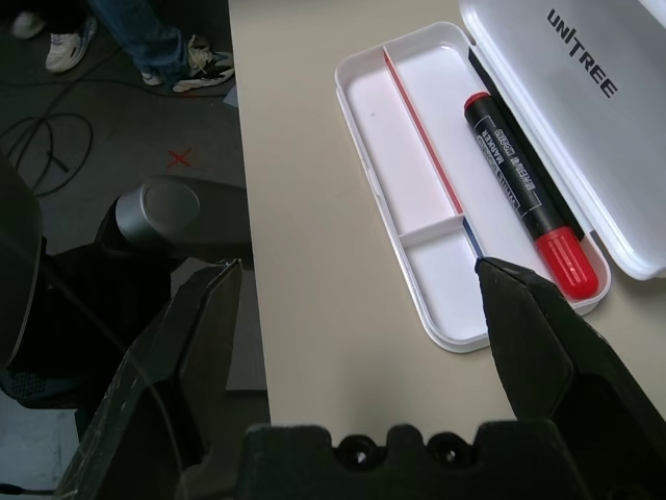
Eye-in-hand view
Input: teleop here, will the black marker fit between the pads at 0.03 metres open?
(A) Yes
(B) No
Output: (A) Yes
Input: From the image, estimate how long the black marker really is.
(A) 0.029 metres
(B) 0.014 metres
(C) 0.060 metres
(D) 0.123 metres
Output: (D) 0.123 metres
Input: Can you measure the black marker to the low white divider?
(A) 0.073 metres
(B) 0.050 metres
Output: (B) 0.050 metres
